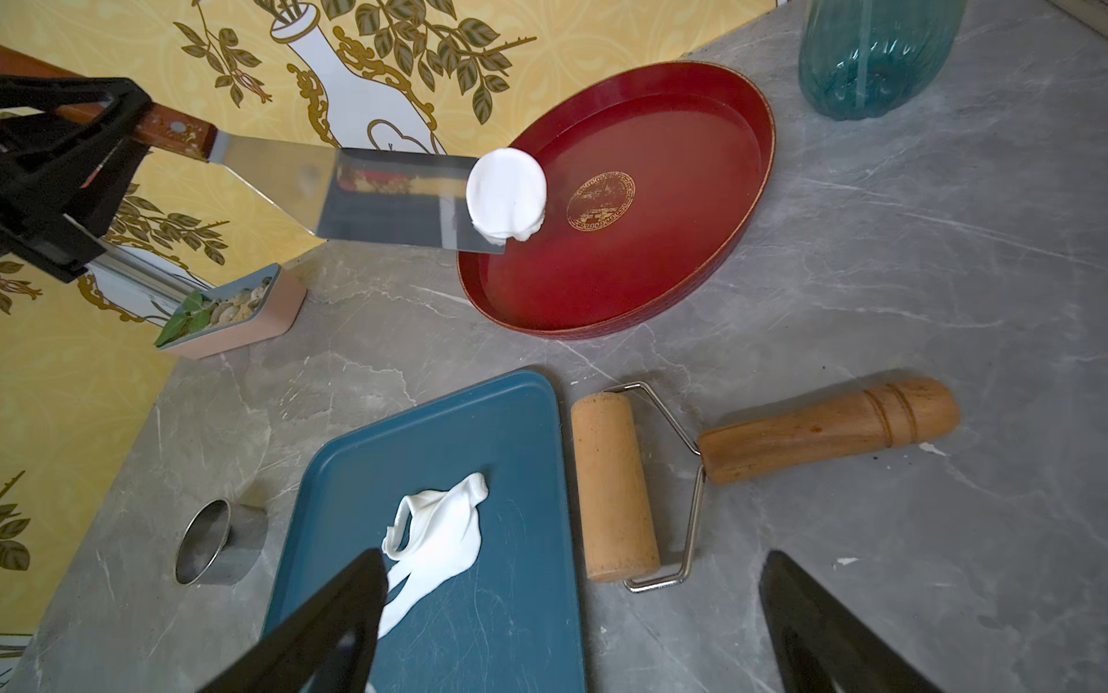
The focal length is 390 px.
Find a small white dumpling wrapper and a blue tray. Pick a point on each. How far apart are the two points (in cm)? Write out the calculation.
Small white dumpling wrapper: at (505, 186), depth ≈ 28.0 cm
Blue tray: at (490, 633), depth ≈ 24.0 cm
Difference in the image plane ≈ 27.3 cm
Depth difference = 28.0 - 24.0 = 4.0 cm
Straight-line distance = sqrt(difference in the image plane^2 + depth difference^2) = sqrt(27.3^2 + 4.0^2) = 27.6 cm
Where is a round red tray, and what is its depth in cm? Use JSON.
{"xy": [652, 150], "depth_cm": 37.9}
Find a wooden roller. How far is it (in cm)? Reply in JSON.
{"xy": [906, 412], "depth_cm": 18.3}
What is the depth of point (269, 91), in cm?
48.1
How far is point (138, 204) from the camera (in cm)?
59.7
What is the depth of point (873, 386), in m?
0.217
